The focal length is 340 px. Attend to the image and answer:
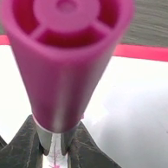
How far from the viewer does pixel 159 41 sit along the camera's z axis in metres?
0.375

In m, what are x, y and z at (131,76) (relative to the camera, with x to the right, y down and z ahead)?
(0.023, -0.004, 0.166)

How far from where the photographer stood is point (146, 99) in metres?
0.165

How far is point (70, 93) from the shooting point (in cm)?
5.8

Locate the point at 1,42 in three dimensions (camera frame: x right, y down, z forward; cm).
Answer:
(-4.7, -2.4, 19.1)

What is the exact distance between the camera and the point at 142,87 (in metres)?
0.165

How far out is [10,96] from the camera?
0.197 meters

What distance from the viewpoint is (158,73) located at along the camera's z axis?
16.1 cm

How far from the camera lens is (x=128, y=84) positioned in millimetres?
167

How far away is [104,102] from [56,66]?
0.126 meters

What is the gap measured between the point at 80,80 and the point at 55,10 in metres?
0.012

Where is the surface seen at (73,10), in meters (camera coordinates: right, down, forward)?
(-0.002, -0.011, 0.049)

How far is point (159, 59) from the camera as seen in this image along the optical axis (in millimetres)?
158

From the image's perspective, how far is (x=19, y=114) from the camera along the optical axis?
0.197 m
